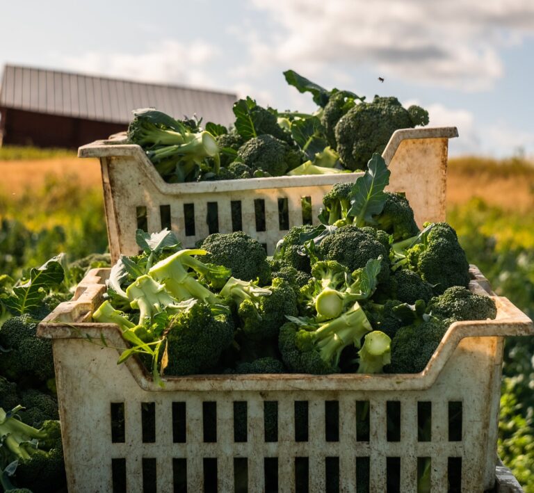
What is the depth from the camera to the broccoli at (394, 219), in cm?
258.0
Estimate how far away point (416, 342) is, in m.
2.064
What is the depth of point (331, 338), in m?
2.082
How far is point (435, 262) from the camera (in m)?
2.400
